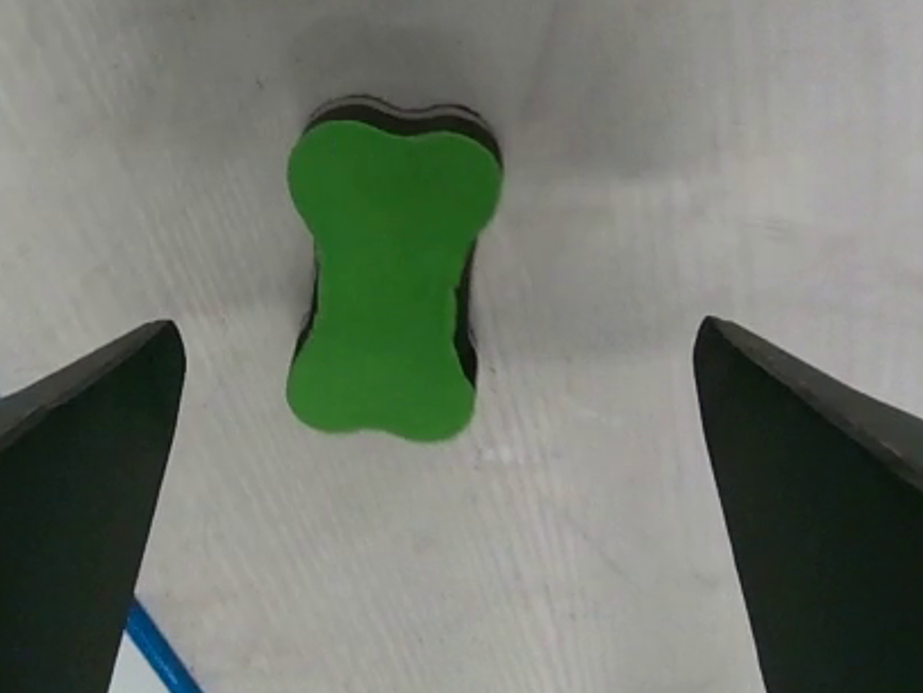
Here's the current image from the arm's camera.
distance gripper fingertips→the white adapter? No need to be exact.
Not in this picture
Locate the small green bone-shaped block and estimate the distance from the camera (centimetres).
column 389, row 280, 19 centimetres
